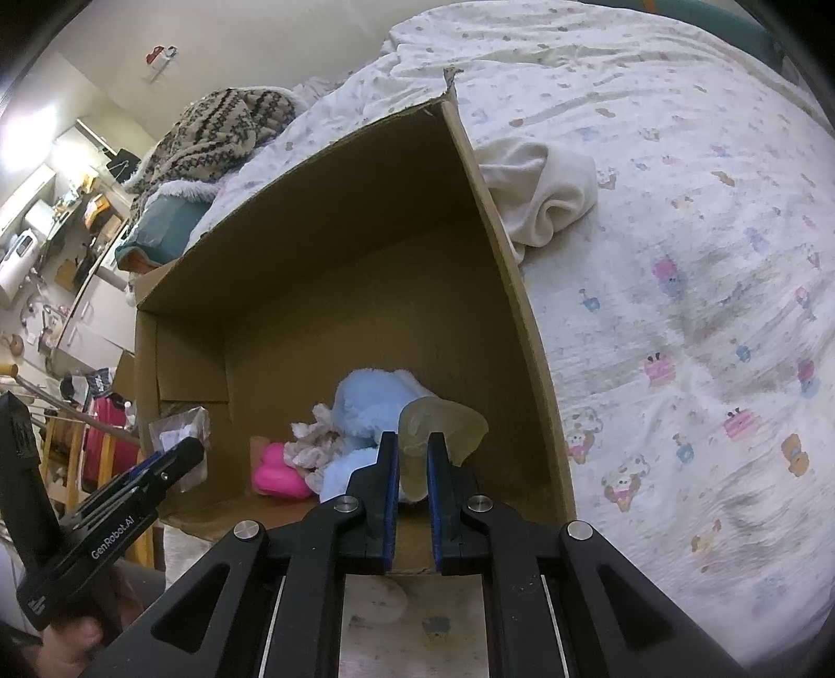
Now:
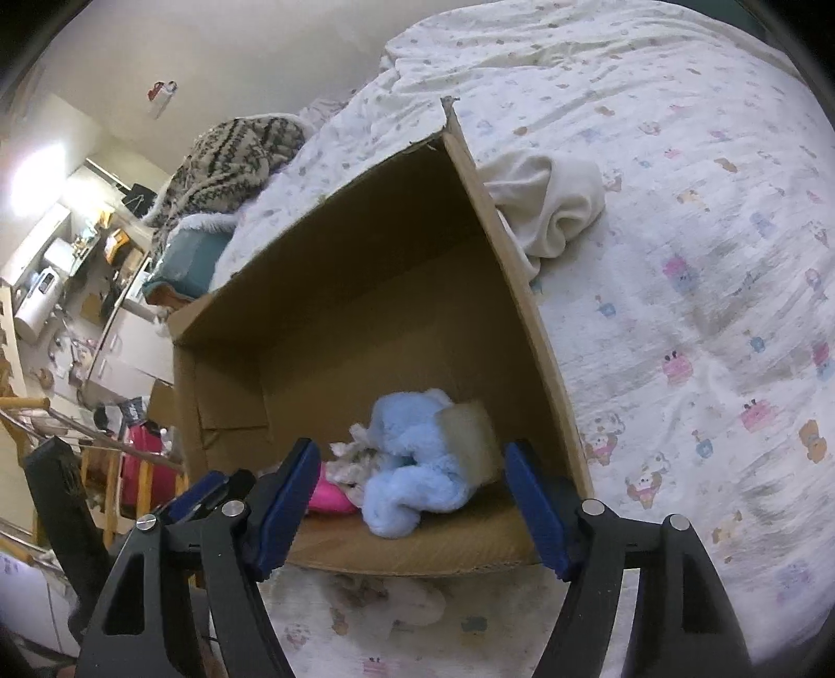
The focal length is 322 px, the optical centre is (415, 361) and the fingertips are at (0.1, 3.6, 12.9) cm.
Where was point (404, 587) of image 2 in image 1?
[364, 583]
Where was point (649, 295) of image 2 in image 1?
[636, 294]
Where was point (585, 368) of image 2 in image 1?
[565, 361]
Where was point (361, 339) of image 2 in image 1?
[332, 313]
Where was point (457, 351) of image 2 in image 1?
[433, 332]
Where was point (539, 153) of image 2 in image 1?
[536, 141]
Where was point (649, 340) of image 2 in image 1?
[633, 339]
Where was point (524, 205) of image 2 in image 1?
[514, 190]
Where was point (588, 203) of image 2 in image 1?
[582, 195]
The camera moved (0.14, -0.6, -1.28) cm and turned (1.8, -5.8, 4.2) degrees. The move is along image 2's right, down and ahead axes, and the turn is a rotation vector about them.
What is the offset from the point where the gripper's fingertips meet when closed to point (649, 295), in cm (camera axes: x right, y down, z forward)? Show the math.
Match in image 1: (636, 294)
Lens distortion: too large to triangulate
Depth by eye ≈ 17.2 cm
Right of the camera ≈ 15.8 cm
Down from the camera ≈ -4.5 cm
From the fingertips = (right, down, depth) - fingertips = (15.8, -4.5, 17.2) - (0.1, 3.6, 12.9) = (15.7, -8.1, 4.3) cm
Between the fingers? no
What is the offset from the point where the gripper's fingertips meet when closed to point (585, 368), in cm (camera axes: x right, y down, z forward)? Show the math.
Match in image 1: (565, 361)
Lens distortion: too large to triangulate
Depth by eye ≈ 18.6 cm
Right of the camera ≈ 10.9 cm
Down from the camera ≈ 0.4 cm
From the fingertips = (right, down, depth) - fingertips = (10.9, 0.4, 18.6) - (0.1, 3.6, 12.9) = (10.8, -3.2, 5.7) cm
Between the fingers? no
